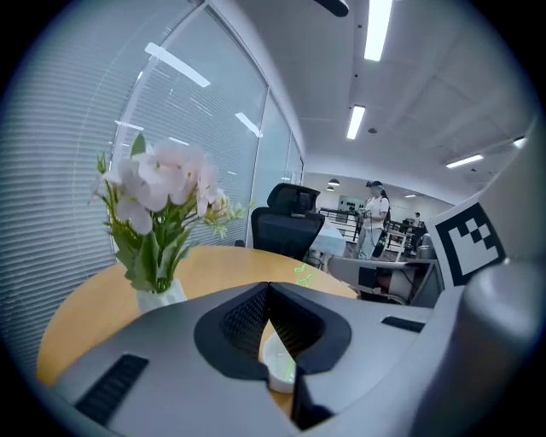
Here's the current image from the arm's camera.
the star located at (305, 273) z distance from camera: 58 centimeters
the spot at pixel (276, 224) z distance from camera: 78 centimeters
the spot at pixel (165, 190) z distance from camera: 7 centimeters
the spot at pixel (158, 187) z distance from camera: 7 centimeters
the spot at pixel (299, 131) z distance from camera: 270 centimeters
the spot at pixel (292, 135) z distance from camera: 225 centimeters
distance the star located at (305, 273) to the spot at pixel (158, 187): 63 centimeters
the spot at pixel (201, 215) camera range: 11 centimeters
